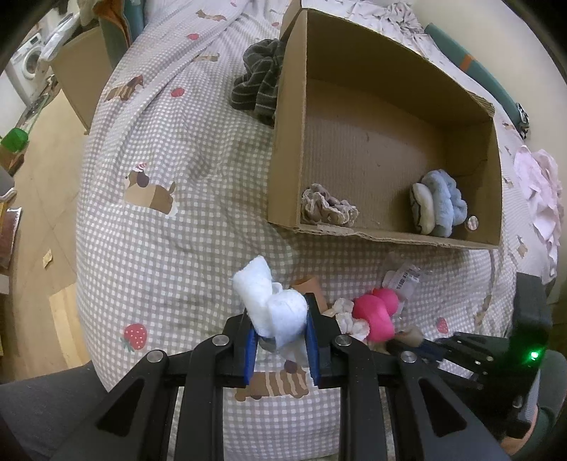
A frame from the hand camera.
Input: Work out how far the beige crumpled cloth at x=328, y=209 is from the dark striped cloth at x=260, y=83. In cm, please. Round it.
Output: 18 cm.
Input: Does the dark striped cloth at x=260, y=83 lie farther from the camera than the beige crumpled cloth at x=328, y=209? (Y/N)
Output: Y.
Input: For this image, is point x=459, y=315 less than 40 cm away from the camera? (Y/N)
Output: Y.
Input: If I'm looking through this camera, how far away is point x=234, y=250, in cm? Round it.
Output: 18 cm.
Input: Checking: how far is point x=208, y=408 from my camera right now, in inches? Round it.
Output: 2 in.
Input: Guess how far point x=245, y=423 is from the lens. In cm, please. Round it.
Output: 13 cm.
